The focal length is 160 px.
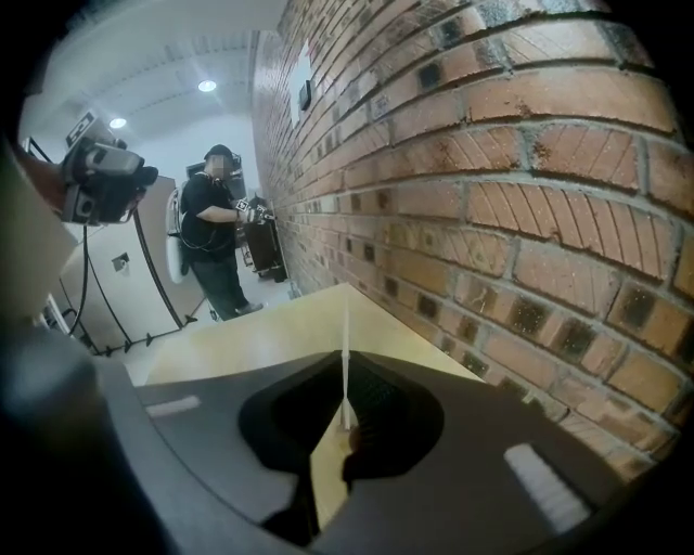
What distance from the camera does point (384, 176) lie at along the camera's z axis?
0.268 m

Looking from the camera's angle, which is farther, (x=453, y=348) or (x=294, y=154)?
(x=294, y=154)

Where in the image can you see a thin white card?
(346, 353)

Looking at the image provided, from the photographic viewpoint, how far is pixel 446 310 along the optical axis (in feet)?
0.779

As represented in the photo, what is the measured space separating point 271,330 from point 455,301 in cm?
38.7

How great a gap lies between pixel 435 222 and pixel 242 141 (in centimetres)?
366.3

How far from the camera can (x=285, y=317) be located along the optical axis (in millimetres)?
405

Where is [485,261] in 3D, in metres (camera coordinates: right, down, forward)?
(0.167, -0.015, 0.166)

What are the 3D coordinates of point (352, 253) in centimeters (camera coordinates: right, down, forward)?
(1.2, -6.0, 46.1)

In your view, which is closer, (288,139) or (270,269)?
(288,139)

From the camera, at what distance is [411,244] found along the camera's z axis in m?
0.267

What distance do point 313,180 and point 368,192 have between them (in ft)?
1.115

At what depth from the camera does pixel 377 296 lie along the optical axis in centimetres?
41.0

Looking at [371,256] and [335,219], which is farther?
[335,219]

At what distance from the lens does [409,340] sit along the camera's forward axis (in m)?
0.301

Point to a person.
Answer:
(219, 223)

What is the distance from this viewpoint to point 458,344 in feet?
0.748

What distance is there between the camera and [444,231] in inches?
8.12

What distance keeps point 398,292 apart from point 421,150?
0.259 m
